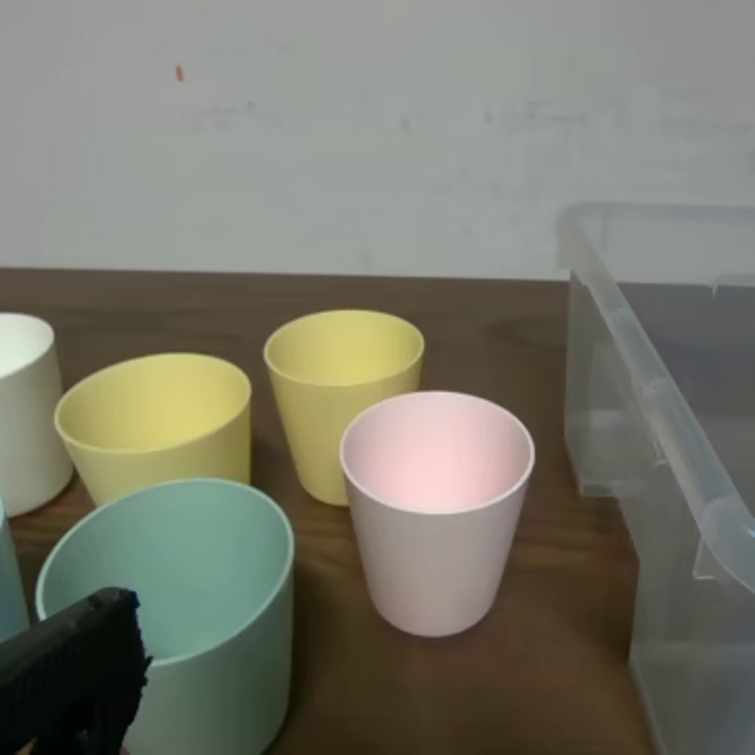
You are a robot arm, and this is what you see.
### Which direction, left or right in the image, do you nudge the pink cup at column 437, row 447 to move it nearer the mint cup at column 189, row 544?
Left

### If the gripper moves left in the camera's view, relative to the mint cup at column 189, row 544 is it heading away from it or toward it?
Toward it

